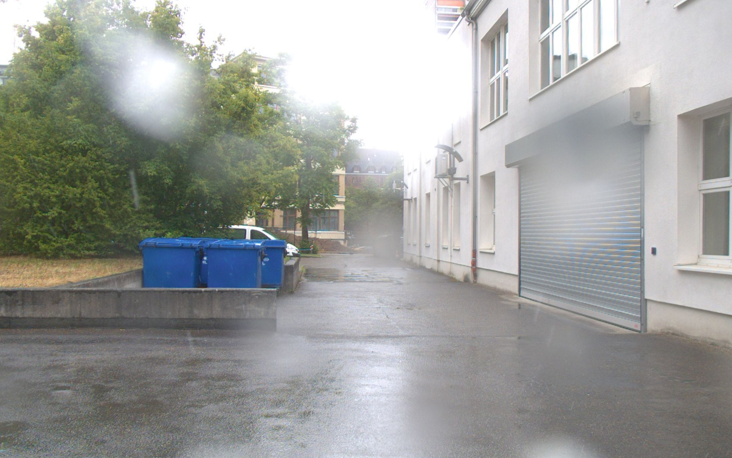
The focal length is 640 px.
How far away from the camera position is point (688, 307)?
9268mm

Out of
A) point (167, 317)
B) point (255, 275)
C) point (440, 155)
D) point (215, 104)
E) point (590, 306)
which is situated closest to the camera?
point (167, 317)

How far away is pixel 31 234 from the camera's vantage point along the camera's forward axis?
16.6 meters

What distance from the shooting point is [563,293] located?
45.2 feet

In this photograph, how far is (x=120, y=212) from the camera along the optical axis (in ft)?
58.0

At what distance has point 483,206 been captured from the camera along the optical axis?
67.6 ft

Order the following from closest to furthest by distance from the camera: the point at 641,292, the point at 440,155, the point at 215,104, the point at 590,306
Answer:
1. the point at 641,292
2. the point at 590,306
3. the point at 215,104
4. the point at 440,155

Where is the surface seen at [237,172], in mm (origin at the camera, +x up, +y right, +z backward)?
(1534, -3663, -18351)

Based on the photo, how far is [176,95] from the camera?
1674cm

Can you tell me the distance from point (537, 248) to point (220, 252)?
741 centimetres

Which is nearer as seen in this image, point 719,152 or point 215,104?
point 719,152

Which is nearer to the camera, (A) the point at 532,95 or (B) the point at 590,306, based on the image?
(B) the point at 590,306

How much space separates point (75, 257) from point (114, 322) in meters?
10.1

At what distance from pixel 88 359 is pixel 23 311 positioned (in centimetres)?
188

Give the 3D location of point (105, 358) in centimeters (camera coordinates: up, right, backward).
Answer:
(-153, -323, -799)

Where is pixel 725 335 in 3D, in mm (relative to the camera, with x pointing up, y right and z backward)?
(-1337, 4730, -8437)

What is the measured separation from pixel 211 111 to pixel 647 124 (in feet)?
39.7

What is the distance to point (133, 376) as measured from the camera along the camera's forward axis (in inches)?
352

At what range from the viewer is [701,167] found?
941 cm

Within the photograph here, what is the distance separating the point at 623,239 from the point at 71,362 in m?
8.81

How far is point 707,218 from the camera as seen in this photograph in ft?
30.7

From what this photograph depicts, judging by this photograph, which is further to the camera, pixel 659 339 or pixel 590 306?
pixel 590 306

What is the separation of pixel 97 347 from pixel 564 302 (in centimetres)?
947
